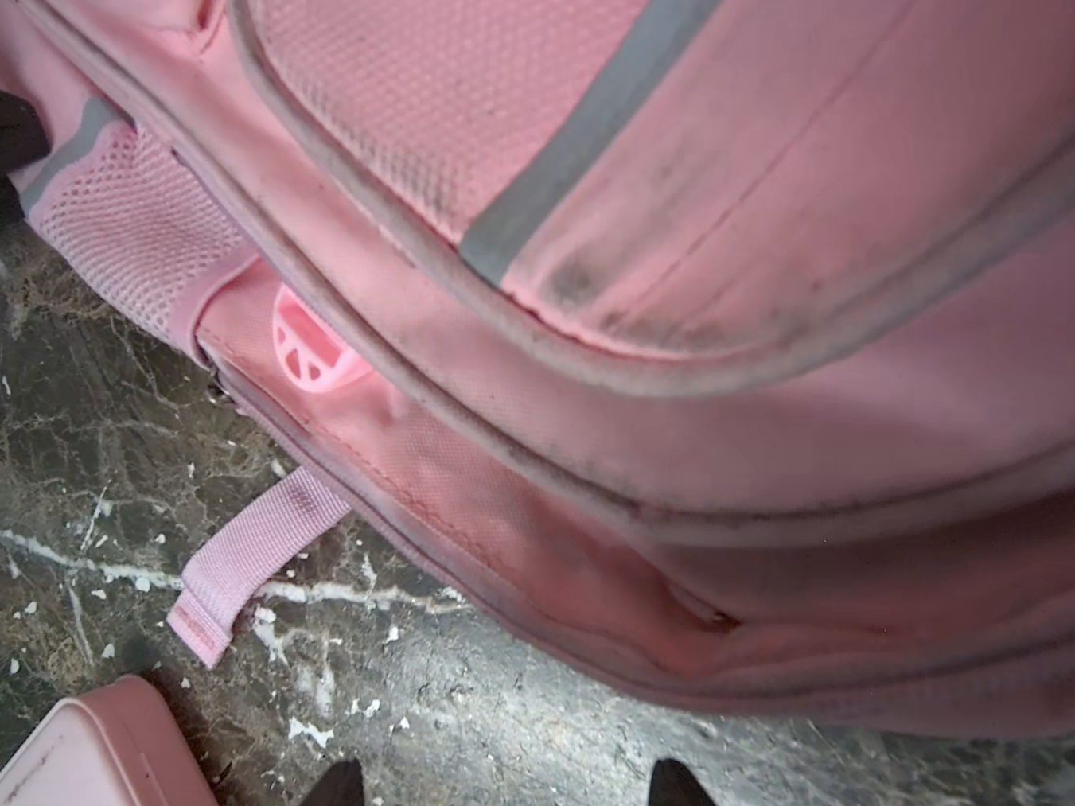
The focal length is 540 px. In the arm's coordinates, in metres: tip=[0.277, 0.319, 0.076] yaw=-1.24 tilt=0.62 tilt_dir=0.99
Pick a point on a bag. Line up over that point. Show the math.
Bag: at (790, 285)
Going straight down, the gripper lands at: (582, 676)
Error right in the picture ≈ 0.048 m
Error up in the picture ≈ 0.080 m
Picture right, in the arm's axes = (cos(yaw), sin(yaw)) = (cos(-1.24), sin(-1.24)) = (0.325, -0.946)
Picture up, in the arm's axes = (-sin(yaw), cos(yaw)) = (0.946, 0.325)
Move = error right × picture right + error up × picture up = 0.048 × (0.325, -0.946) + 0.080 × (0.946, 0.325) = (0.091, -0.019) m
Goal = tip + move = (0.277, 0.319) + (0.091, -0.019) = (0.368, 0.300) m
Distance to move = √(0.091² + (-0.019)²) = 0.093 m
Lined up before the move (within 0.02 m)? 0.093 ≥ 0.02, so no
